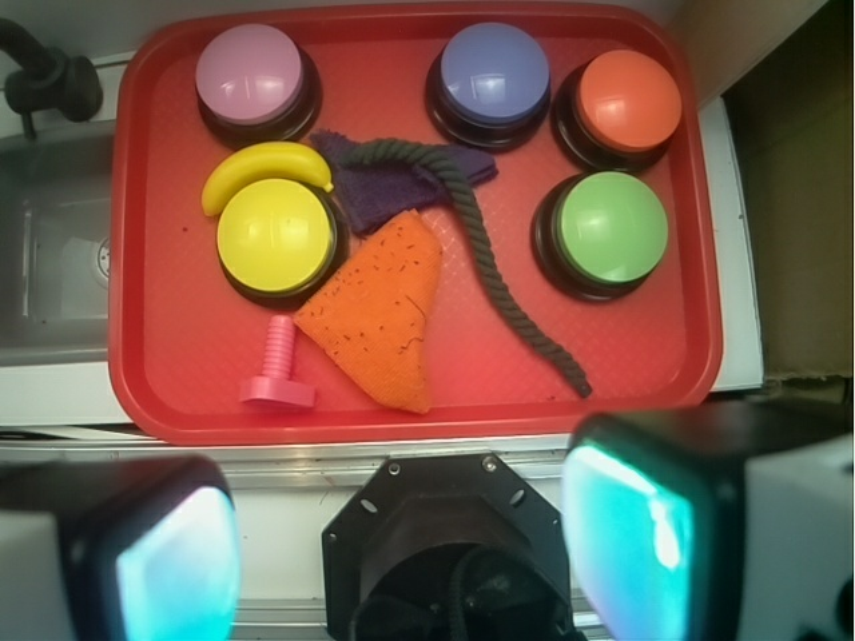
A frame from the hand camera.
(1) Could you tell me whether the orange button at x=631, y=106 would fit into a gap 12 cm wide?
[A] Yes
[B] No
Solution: A
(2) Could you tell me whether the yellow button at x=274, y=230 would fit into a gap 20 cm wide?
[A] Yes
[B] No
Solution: A
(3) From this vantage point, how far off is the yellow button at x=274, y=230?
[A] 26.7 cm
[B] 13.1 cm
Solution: A
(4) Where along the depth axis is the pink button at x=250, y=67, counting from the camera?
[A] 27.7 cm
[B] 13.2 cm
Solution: A
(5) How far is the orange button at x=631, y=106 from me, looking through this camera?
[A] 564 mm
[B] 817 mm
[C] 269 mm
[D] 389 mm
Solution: C
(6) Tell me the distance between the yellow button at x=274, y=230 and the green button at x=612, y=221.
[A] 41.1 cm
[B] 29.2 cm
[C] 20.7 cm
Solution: C
